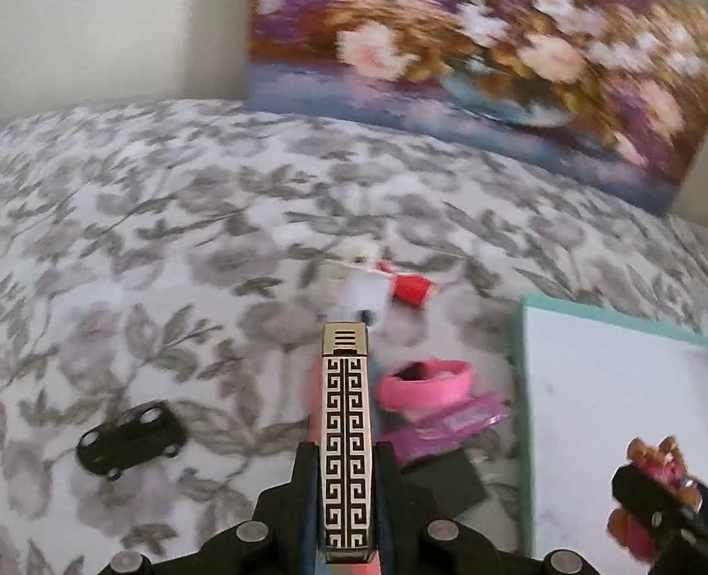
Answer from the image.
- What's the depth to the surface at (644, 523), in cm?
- 11.3 centimetres
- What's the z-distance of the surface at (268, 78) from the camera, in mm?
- 457 millimetres
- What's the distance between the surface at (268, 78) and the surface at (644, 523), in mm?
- 545 millimetres
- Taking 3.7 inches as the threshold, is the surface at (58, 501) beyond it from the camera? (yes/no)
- yes
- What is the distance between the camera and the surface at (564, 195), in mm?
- 442 millimetres
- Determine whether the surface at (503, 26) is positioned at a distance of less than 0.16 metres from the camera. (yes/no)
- no
